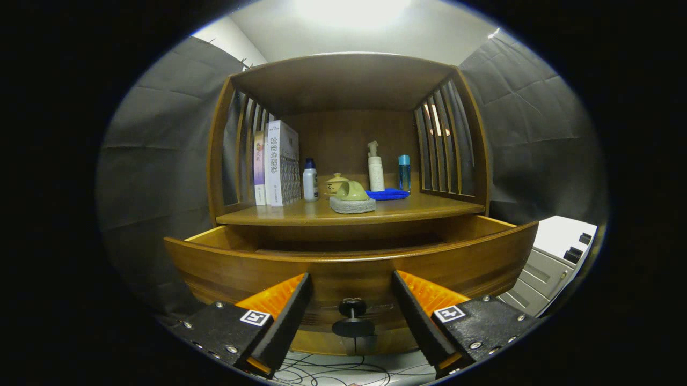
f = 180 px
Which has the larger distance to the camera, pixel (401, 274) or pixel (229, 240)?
Pixel (229, 240)
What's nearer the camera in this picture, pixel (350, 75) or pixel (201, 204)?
Pixel (350, 75)
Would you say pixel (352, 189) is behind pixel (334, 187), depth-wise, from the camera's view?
No
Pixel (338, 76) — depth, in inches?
~13.1 inches
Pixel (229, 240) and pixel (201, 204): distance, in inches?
~25.4 inches
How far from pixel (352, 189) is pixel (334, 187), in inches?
~7.1 inches
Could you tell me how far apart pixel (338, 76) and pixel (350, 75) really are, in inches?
~1.1 inches
